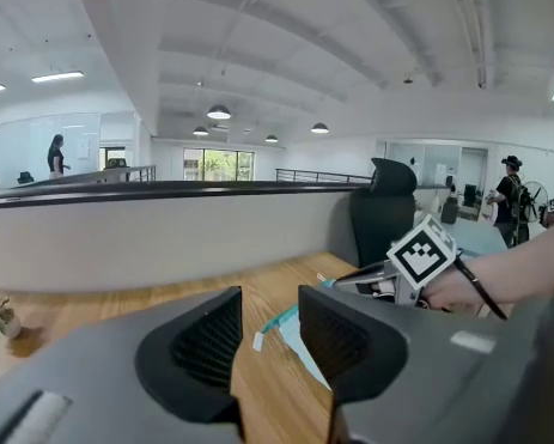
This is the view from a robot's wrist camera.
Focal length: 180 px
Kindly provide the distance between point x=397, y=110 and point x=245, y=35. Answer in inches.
Approximately 173.2 inches
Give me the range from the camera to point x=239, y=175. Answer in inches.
Approximately 261.9 inches
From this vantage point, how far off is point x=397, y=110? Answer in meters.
Approximately 3.968 meters
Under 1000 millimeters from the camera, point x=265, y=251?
Yes
